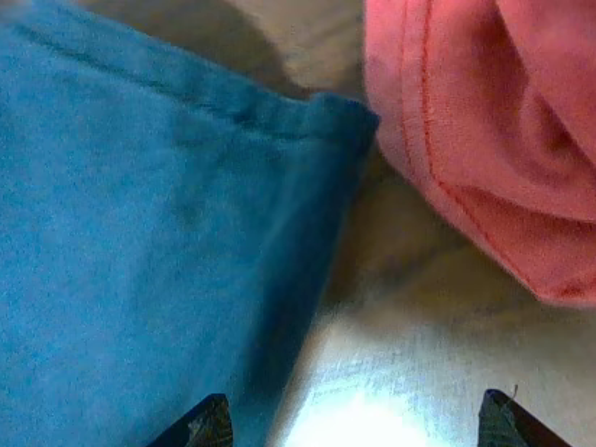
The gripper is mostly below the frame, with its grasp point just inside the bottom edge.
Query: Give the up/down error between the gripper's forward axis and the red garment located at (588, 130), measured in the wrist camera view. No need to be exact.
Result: up: 2 inches
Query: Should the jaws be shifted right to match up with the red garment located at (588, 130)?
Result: yep
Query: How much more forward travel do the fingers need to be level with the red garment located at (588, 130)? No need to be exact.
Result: 1 inch
